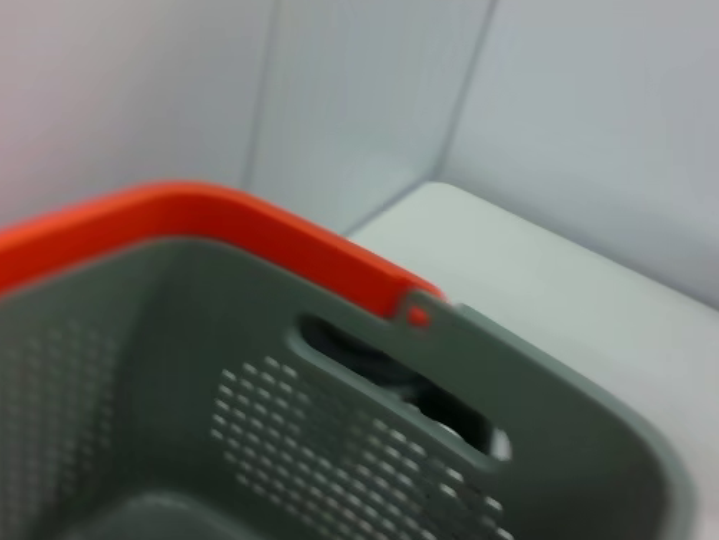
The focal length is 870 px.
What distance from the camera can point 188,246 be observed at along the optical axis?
394mm

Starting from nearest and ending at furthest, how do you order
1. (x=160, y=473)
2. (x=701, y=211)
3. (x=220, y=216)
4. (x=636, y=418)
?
1. (x=636, y=418)
2. (x=220, y=216)
3. (x=160, y=473)
4. (x=701, y=211)

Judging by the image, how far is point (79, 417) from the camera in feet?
1.33

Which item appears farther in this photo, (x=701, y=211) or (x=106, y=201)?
(x=701, y=211)

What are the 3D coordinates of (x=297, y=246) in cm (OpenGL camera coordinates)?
(-2.7, 1.0, -38.4)

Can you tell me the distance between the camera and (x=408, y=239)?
763mm

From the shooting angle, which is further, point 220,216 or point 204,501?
point 204,501

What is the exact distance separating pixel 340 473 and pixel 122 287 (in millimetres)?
137

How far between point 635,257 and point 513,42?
223 mm

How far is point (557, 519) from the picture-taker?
0.36 meters

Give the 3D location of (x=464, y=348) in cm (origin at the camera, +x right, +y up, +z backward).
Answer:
(4.3, -3.2, -36.0)

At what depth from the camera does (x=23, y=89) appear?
1.169 feet

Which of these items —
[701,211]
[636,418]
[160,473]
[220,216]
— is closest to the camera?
[636,418]

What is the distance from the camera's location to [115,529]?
0.45m

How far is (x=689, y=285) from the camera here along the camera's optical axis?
2.604ft

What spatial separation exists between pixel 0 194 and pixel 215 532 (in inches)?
8.23

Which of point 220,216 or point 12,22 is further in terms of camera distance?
point 220,216

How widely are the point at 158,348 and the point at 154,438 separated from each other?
2.30 inches

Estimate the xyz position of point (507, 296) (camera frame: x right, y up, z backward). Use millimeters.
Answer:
(122, -22, -727)

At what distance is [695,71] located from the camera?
716 millimetres

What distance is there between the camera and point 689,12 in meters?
0.70

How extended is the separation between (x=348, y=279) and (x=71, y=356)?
0.12 m

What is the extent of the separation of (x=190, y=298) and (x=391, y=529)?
0.15 metres
